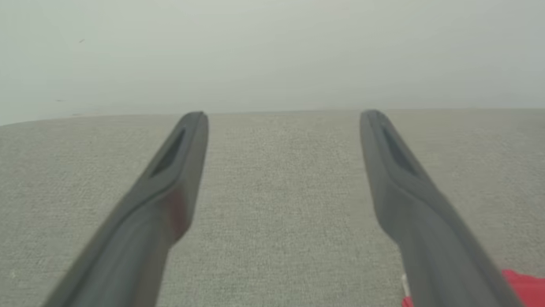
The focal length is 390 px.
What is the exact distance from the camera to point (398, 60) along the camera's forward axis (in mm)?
671

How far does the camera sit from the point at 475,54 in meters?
0.670

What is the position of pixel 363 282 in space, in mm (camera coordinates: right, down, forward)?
(63, 87, 276)

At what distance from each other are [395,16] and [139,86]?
1.531 feet

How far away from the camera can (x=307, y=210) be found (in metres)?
0.334

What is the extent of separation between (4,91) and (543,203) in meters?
0.822

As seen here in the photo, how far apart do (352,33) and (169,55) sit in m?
0.320

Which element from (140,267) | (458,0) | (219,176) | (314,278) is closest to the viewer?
(140,267)

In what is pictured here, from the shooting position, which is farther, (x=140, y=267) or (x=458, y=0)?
(x=458, y=0)

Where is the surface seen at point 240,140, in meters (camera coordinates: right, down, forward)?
(-0.034, -0.017, 0.441)

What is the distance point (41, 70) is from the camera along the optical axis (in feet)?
2.232

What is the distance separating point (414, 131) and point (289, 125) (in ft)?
0.493

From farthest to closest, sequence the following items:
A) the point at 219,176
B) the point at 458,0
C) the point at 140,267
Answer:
the point at 458,0
the point at 219,176
the point at 140,267

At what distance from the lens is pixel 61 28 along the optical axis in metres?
0.638

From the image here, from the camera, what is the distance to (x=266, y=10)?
620mm

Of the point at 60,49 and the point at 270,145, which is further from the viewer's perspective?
the point at 60,49

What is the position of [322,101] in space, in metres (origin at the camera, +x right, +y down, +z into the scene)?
(0.094, -0.098, 0.709)

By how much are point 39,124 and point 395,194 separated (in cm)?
54.5

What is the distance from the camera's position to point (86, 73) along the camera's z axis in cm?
68.4

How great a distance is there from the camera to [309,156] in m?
0.406

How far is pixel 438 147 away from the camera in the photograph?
0.415m

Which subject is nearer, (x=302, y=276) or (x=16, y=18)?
(x=302, y=276)

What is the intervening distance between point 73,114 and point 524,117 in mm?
736
